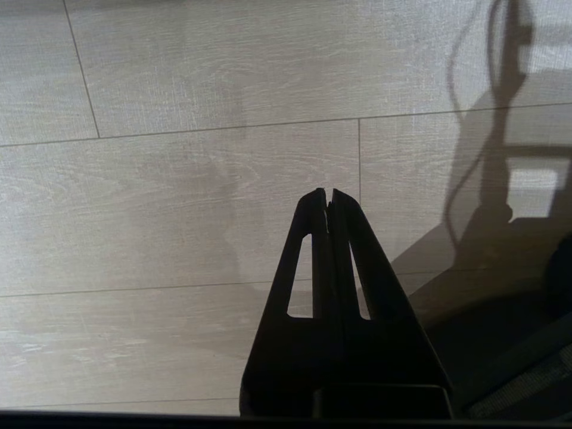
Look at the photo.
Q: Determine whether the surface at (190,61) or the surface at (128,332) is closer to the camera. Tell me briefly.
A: the surface at (190,61)
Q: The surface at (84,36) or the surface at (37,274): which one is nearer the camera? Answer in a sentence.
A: That would be the surface at (84,36).
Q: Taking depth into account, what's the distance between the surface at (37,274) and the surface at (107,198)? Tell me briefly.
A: 15.3 cm or so.
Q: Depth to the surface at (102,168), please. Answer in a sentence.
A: The surface at (102,168) sits about 44.6 cm away.
